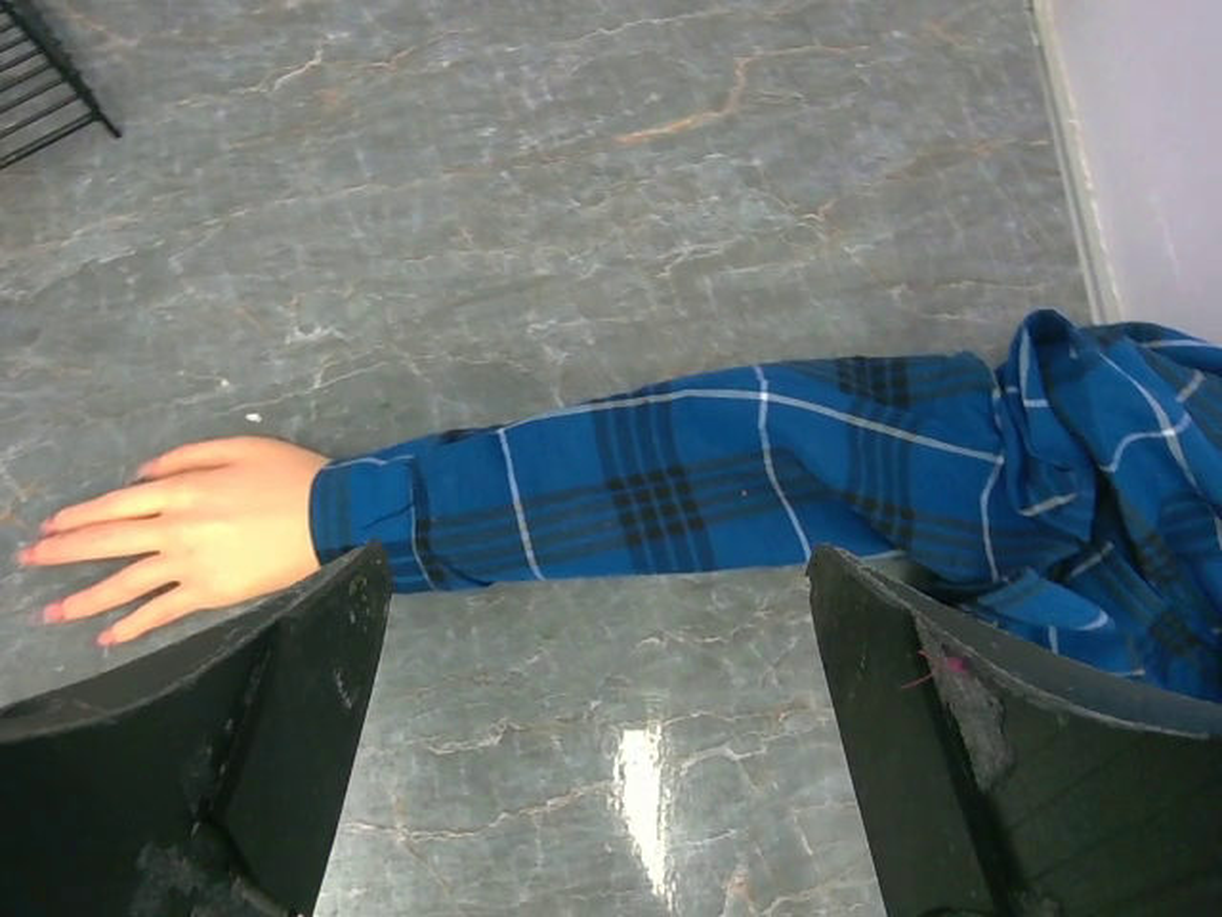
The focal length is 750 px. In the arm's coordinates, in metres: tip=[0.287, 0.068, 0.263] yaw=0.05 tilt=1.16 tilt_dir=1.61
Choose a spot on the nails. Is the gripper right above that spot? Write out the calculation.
Nails: pixel (54, 614)
Where the gripper would land: (587, 640)
Error right in the image ≈ -0.266 m
Error up in the image ≈ 0.011 m
Image right, in the arm's axes = (cos(yaw), sin(yaw)) = (cos(0.05), sin(0.05)) = (0.999, 0.050)
Image up, in the arm's axes = (-sin(yaw), cos(yaw)) = (-0.050, 0.999)
Move = error right × image right + error up × image up = -0.266 × (0.999, 0.050) + 0.011 × (-0.050, 0.999) = (-0.266, -0.002) m
New position = tip + move = (0.287, 0.068) + (-0.266, -0.002) = (0.021, 0.066) m
Distance to move = √((-0.266)² + (-0.002)²) = 0.266 m
Lined up (within 0.02 m)? 0.266 ≥ 0.02, so no
